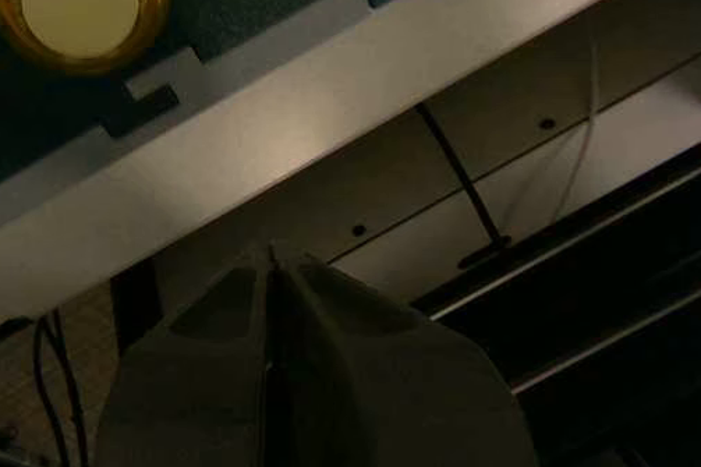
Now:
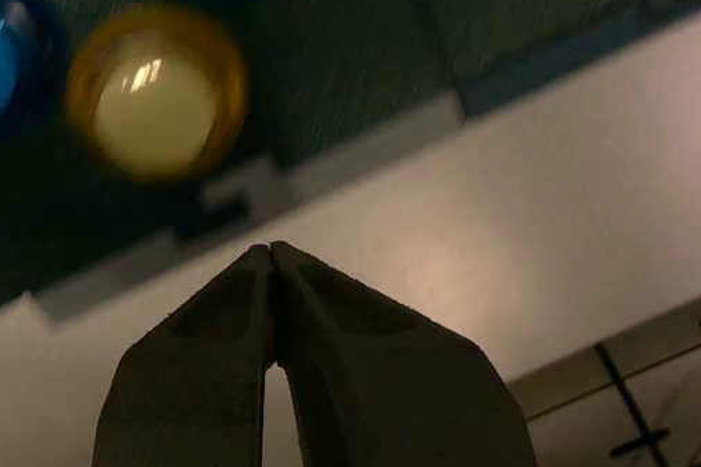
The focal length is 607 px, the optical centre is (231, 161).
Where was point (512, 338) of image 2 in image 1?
[348, 89]
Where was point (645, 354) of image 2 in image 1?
[493, 157]
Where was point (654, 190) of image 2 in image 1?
out of view
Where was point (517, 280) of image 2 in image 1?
hidden
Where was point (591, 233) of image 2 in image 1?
out of view
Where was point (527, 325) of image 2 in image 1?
[364, 72]
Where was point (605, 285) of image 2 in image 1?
[444, 20]
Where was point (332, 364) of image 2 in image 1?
on the gripper
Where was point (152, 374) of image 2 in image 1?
on the gripper
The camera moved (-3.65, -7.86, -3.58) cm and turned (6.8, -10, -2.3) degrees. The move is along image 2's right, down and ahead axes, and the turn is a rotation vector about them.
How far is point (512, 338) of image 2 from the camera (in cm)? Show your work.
Same point in image 1: (348, 89)
Lens distortion: small
Without the rotation = (348, 89) rotated by (-6.8, 10, 2.3) degrees = (463, 167)
Parallax in y = 167 − 338 = -171 px
Pixels from centre = 167 − 161 = 6 px
Depth = (focal length × move down − pixels from centre × move ahead) ÷ parallax = (607 × (-7.86) − 6 × (-3.58)) ÷ (-171) = (-4771.02 − (-21.48)) ÷ (-171) = -4749.54 ÷ (-171) = 27.8 cm
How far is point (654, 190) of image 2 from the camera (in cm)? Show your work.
Same point in image 1: out of view, so can't triangulate
Depth by eye ≈ 24.2 cm
